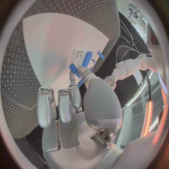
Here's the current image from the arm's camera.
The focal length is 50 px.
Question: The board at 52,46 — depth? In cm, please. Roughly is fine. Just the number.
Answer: 7

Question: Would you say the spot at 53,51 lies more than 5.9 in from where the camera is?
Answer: no

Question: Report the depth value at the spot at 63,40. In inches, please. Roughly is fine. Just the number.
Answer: 3

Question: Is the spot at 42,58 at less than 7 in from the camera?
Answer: yes

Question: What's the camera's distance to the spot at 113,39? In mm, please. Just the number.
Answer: 300

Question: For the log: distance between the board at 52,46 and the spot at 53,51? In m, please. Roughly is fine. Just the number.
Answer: 0.01

